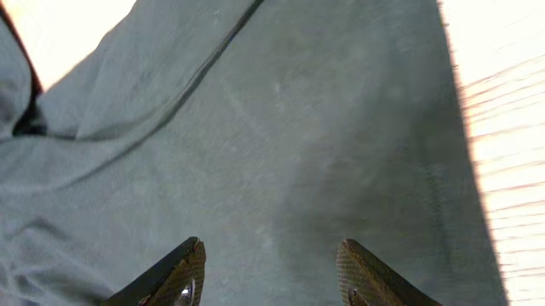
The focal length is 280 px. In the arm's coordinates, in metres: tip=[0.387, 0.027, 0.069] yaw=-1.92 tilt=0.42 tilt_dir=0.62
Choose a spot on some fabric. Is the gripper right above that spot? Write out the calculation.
Fabric: at (284, 151)
Going straight down, the gripper lands at: (315, 186)
Offset right in the picture ≈ -0.020 m
Offset up in the picture ≈ 0.019 m
Picture right, in the arm's axes = (cos(yaw), sin(yaw)) = (cos(-1.92), sin(-1.92)) = (-0.342, -0.940)
Picture up, in the arm's axes = (-sin(yaw), cos(yaw)) = (0.940, -0.342)
Move = offset right · picture right + offset up · picture up = -0.020 · (-0.342, -0.940) + 0.019 · (0.940, -0.342) = (0.025, 0.012) m
Target = tip + move = (0.387, 0.027) + (0.025, 0.012) = (0.412, 0.039) m
Length of the move = √(0.025² + 0.012²) = 0.028 m
Lined up (within 0.02 m)? 0.028 ≥ 0.02, so no
